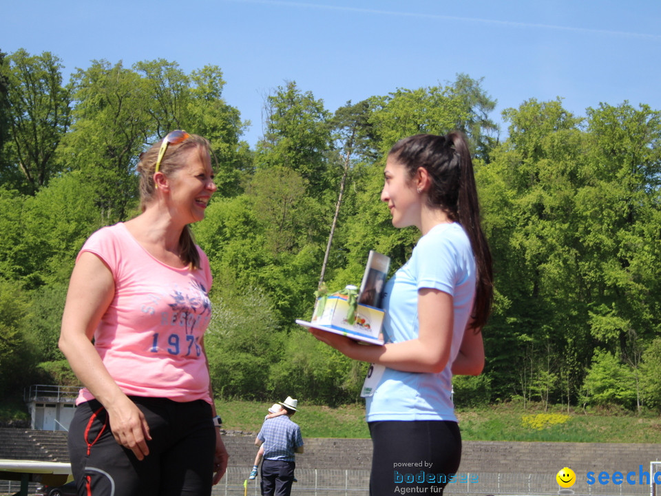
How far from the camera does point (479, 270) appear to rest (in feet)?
10.3

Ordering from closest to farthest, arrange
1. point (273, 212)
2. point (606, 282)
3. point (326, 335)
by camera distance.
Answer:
point (326, 335)
point (606, 282)
point (273, 212)

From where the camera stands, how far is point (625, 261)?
148 feet

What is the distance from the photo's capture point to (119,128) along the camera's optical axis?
51.4 m

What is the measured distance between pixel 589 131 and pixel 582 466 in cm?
2171

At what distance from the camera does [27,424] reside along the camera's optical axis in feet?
125

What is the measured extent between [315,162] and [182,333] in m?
53.2

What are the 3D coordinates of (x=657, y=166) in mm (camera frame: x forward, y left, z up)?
(45493, -18822, 4701)

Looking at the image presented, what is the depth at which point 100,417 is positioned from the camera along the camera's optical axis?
3.11 meters

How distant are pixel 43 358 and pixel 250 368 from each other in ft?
36.2

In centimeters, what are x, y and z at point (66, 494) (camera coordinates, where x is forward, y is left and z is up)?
(645, 213, -199)

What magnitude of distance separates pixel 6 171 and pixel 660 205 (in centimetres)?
4391

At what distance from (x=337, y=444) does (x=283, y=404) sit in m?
21.9

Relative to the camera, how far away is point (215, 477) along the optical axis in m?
3.63

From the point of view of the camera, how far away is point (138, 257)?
339 cm

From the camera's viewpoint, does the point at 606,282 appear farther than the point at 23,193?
No

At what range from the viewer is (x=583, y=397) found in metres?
43.8

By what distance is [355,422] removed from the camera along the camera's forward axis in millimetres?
39391

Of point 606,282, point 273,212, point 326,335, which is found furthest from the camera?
point 273,212

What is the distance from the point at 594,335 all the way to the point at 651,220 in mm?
7111

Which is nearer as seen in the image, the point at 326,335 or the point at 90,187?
the point at 326,335

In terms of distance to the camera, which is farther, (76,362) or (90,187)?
(90,187)

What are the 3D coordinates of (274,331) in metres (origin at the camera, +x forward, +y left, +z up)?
(47.10, 3.32, -4.91)
